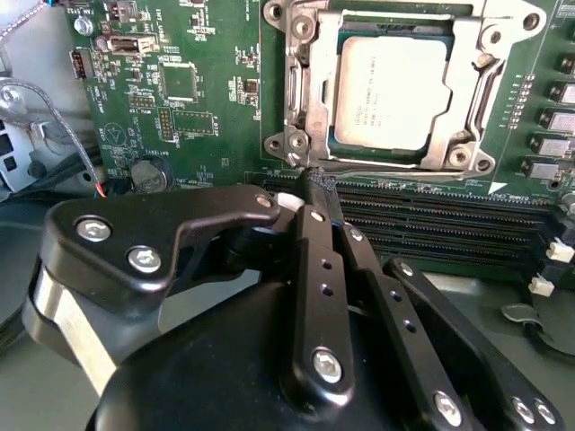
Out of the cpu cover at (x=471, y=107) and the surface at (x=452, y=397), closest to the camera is the surface at (x=452, y=397).
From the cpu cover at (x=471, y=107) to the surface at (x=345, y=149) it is 52 millimetres.
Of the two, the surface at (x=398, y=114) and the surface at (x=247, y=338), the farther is the surface at (x=398, y=114).
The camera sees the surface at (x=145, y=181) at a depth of 187 millimetres.
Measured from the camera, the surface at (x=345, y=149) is 159 millimetres away.
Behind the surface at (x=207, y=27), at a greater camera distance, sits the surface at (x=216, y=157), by 31 millimetres.
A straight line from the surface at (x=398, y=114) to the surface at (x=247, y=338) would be 111 millimetres long.
